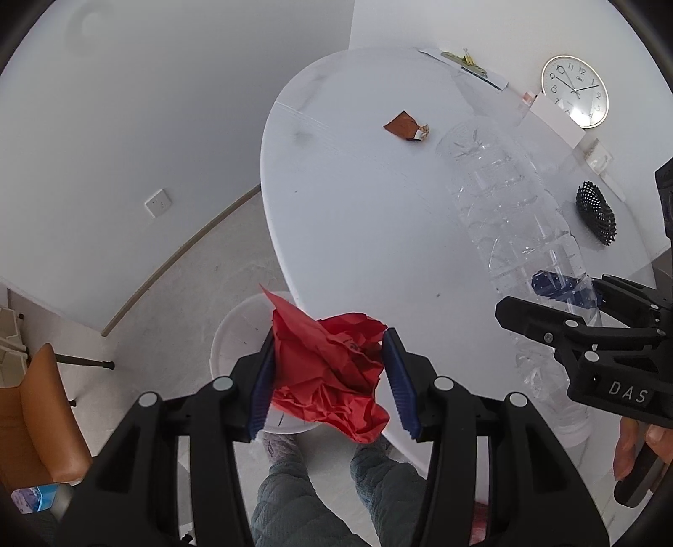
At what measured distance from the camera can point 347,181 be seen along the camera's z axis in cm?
28.9

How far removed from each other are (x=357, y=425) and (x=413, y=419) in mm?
38

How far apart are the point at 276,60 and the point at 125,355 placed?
135.7 centimetres

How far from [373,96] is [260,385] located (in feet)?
1.560

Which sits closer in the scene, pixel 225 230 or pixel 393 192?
pixel 393 192

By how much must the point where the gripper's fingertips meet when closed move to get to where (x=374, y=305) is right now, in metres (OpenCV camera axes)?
(0.038, -0.006, 0.102)

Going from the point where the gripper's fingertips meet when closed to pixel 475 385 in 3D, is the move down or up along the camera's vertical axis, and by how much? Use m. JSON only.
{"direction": "down", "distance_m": 0.073}

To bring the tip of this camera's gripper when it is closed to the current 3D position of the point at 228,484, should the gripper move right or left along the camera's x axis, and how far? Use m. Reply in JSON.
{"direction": "left", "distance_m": 0.022}

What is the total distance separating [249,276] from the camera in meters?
1.032

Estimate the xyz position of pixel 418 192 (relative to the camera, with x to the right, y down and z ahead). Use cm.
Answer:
(10.5, -9.8, 29.1)

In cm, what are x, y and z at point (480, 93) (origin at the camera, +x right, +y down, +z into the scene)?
(39.1, -47.6, 47.6)

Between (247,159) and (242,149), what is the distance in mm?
66

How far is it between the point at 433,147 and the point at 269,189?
9.81 inches

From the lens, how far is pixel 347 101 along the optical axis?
367mm

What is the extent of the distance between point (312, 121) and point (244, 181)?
854mm

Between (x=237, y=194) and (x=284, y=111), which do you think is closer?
(x=284, y=111)

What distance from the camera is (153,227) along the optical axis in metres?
0.816

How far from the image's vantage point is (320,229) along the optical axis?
0.853ft

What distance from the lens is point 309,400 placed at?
0.097 meters

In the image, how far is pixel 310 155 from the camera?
0.304 m

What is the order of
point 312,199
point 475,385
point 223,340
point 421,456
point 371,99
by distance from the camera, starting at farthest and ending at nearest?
point 223,340 → point 371,99 → point 312,199 → point 475,385 → point 421,456

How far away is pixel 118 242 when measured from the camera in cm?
70.7

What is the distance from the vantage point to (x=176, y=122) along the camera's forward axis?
0.610 meters

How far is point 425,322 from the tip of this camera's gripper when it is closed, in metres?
0.132

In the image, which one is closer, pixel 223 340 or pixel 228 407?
pixel 228 407

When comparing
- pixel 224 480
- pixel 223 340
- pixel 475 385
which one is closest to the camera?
pixel 224 480

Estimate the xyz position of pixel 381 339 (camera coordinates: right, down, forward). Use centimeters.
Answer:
(2.5, 3.3, 12.4)
